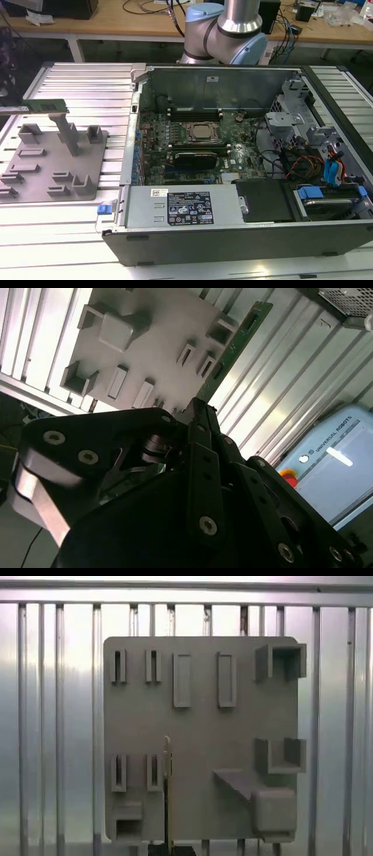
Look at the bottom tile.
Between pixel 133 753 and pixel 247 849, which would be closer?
pixel 133 753

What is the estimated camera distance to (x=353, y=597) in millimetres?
418

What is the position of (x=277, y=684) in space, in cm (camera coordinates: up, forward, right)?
(3.4, 40.1, 9.6)

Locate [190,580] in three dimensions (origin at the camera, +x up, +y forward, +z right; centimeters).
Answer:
(14.5, 39.4, 0.4)

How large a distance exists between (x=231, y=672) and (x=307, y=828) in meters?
0.19

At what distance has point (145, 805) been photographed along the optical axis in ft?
1.26

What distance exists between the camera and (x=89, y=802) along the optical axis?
15.08 inches

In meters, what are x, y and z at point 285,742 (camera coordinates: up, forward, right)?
(-0.028, 0.398, 0.105)

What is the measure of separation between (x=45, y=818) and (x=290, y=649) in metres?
0.31

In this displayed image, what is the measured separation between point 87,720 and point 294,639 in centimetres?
23.9

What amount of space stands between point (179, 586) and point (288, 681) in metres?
0.16

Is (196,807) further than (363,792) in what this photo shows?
No

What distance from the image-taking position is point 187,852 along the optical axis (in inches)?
6.07

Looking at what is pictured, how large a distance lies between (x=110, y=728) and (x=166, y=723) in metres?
0.06

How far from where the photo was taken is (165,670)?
0.38m

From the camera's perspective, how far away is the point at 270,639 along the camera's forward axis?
40.0cm

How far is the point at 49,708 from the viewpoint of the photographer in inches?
14.81

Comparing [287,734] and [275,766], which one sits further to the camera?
[287,734]

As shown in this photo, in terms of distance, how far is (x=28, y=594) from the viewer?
0.37 m

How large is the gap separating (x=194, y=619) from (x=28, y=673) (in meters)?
0.19

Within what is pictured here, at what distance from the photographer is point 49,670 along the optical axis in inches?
14.81
